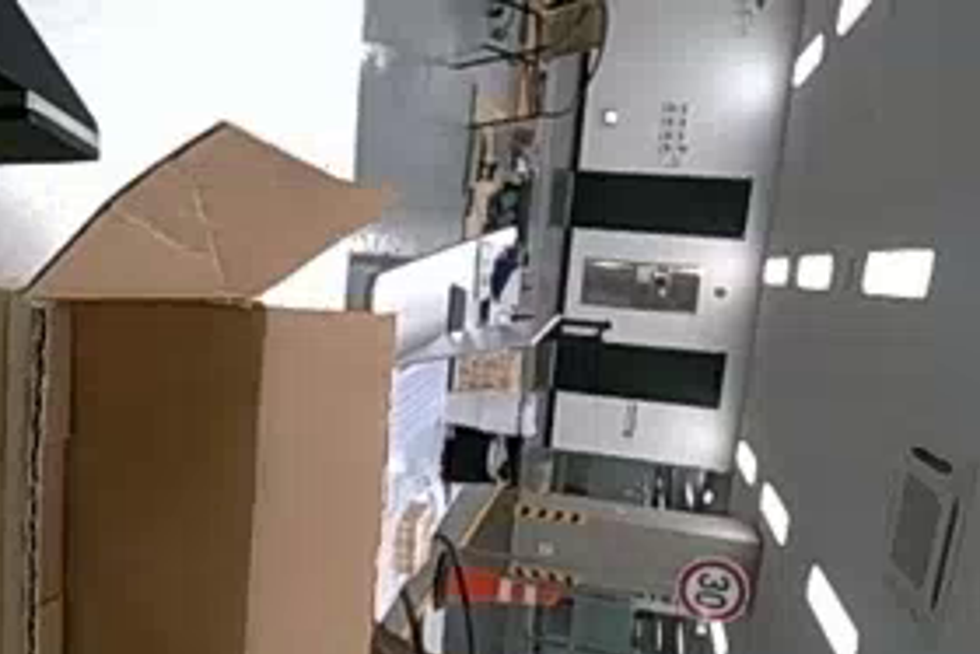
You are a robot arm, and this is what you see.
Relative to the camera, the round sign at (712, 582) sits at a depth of 4.916 m.
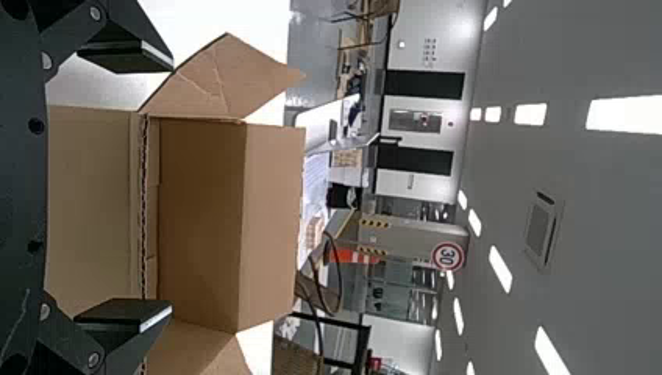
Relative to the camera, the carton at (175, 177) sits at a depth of 0.353 m.
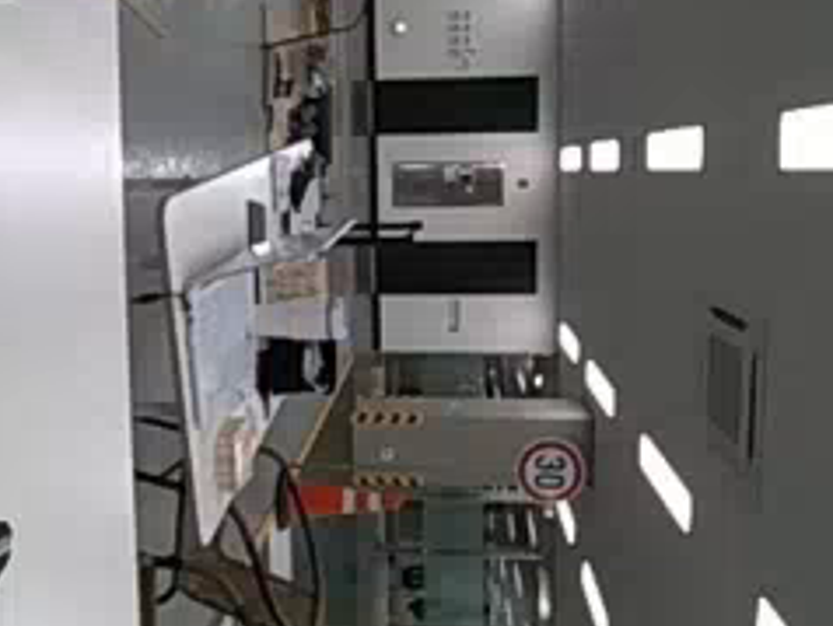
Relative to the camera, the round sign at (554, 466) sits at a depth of 5.021 m.
